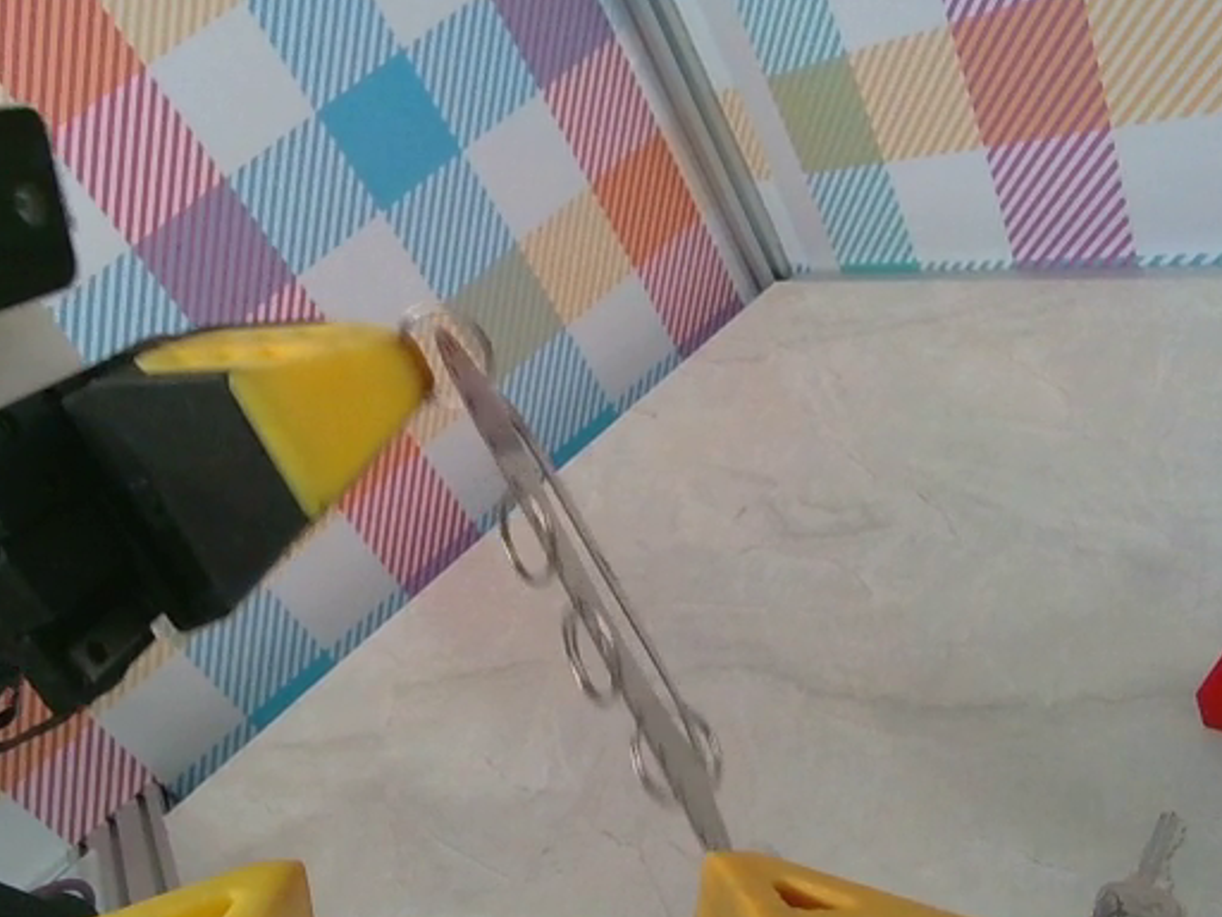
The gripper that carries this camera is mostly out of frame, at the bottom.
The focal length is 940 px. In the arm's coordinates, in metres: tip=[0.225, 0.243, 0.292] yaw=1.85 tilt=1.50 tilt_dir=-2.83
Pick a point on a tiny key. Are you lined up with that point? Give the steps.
Tiny key: at (1139, 896)
Going straight down, the gripper lands: below the picture
Error right in the picture ≈ 0.098 m
Error up in the picture ≈ 0.154 m
Picture right, in the arm's axes = (cos(yaw), sin(yaw)) = (cos(1.85), sin(1.85)) = (-0.276, 0.961)
Picture up, in the arm's axes = (-sin(yaw), cos(yaw)) = (-0.961, -0.276)
Move = error right × picture right + error up × picture up = 0.098 × (-0.276, 0.961) + 0.154 × (-0.961, -0.276) = (-0.175, 0.052) m
New position = tip + move = (0.225, 0.243) + (-0.175, 0.052) = (0.050, 0.295) m
Length of the move = √((-0.175)² + 0.052²) = 0.183 m
Lined up (within 0.02 m)? 0.183 ≥ 0.02, so no
